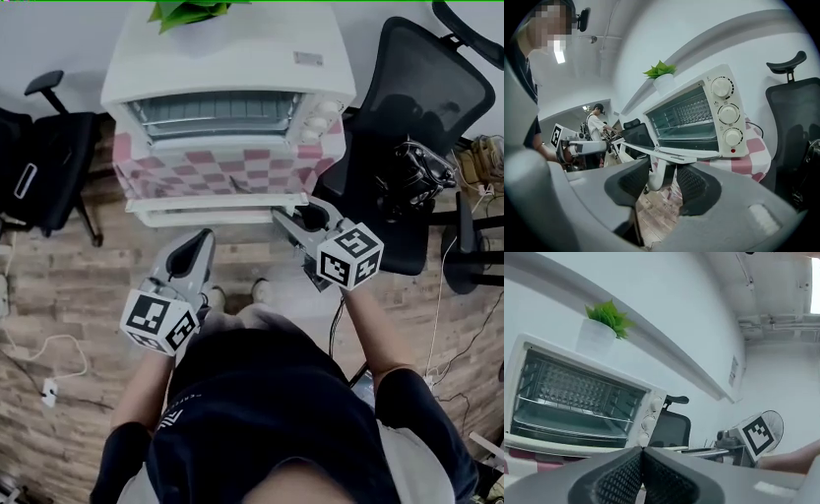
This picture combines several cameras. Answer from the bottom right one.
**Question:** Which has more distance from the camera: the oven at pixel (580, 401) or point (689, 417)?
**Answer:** point (689, 417)

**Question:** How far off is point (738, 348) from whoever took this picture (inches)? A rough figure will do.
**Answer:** 103

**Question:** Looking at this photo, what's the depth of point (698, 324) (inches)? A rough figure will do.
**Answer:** 55

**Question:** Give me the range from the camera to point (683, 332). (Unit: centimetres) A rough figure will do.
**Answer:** 122

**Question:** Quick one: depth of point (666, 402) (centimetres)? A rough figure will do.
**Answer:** 112

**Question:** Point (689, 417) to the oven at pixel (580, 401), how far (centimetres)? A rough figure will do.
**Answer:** 154

